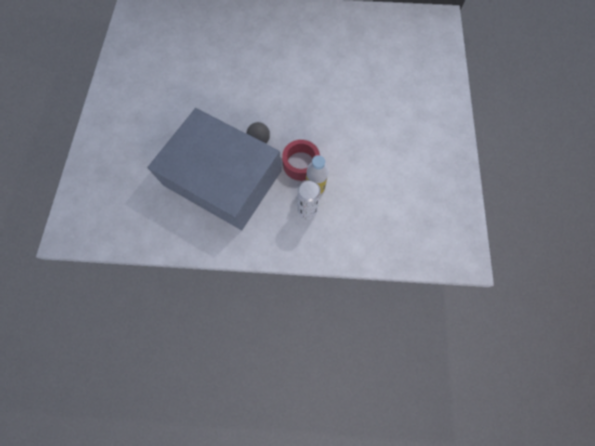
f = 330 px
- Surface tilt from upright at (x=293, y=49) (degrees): 90
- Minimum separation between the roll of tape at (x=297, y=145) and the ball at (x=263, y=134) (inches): 2
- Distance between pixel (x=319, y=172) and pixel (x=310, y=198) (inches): 3
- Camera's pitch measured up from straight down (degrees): 18
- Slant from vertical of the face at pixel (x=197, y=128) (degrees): 90
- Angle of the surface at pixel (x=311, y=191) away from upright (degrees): 89
